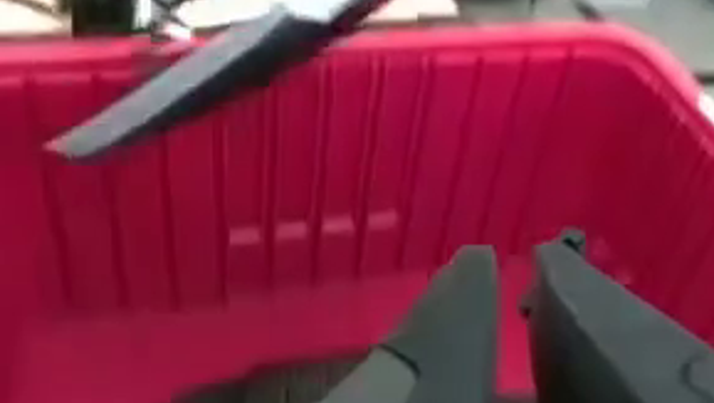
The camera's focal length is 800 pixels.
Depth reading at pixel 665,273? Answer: 504 mm.
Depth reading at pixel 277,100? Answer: 478 mm.
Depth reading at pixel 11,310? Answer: 510 mm.
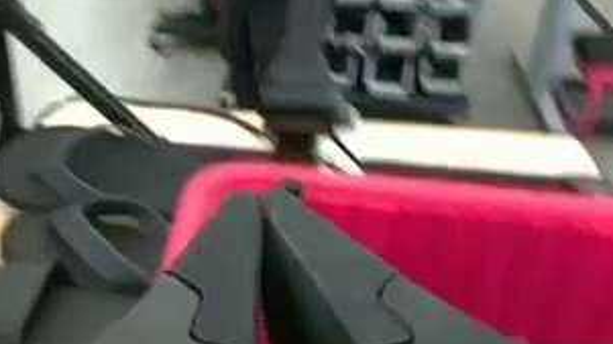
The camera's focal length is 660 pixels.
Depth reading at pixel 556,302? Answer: 530 mm.
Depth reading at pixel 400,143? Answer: 929 mm.
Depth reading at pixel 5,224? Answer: 703 mm.
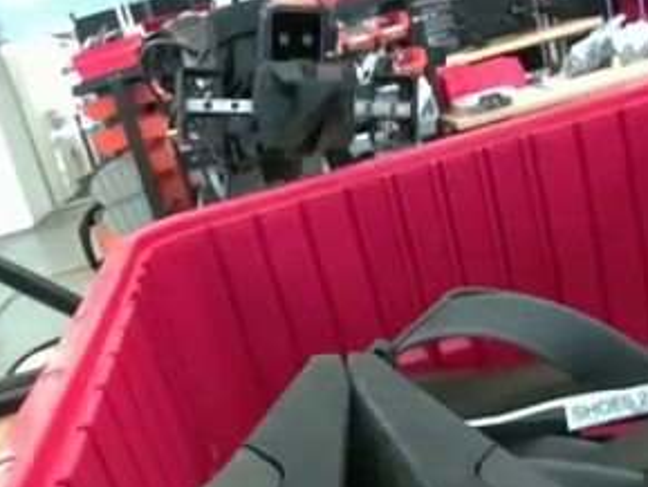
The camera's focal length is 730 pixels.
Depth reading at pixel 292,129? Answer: 511 mm.
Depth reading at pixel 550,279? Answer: 530 mm.
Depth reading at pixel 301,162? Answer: 559 mm.
